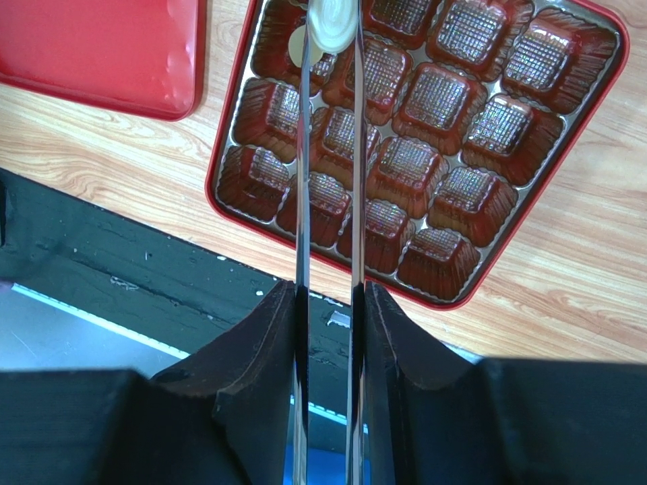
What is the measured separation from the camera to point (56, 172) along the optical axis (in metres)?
0.37

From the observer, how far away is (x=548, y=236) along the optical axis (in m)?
0.30

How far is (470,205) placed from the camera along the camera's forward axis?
0.28 meters

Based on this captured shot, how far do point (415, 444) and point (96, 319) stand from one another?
1.455ft

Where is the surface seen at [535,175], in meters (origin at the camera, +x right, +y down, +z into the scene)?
(0.118, -0.037, 0.240)

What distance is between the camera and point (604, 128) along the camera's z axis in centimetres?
26.6

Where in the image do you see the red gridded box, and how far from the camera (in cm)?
(438, 101), 27.3 cm

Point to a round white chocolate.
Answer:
(335, 25)

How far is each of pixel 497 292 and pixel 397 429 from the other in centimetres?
29.5

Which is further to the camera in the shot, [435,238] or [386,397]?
[435,238]

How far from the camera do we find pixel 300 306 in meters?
0.14

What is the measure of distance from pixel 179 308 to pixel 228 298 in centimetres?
5.2

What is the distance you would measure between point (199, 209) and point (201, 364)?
290 mm

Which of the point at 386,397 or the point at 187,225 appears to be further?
the point at 187,225

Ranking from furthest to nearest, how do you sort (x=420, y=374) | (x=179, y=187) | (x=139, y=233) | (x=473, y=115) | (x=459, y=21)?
(x=139, y=233) → (x=179, y=187) → (x=473, y=115) → (x=459, y=21) → (x=420, y=374)

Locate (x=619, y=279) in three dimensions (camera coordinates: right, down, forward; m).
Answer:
(0.211, 0.026, 0.304)

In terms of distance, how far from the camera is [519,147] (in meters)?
0.27

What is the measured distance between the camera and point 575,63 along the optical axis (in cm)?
23.6

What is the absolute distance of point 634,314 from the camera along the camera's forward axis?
31.3 cm
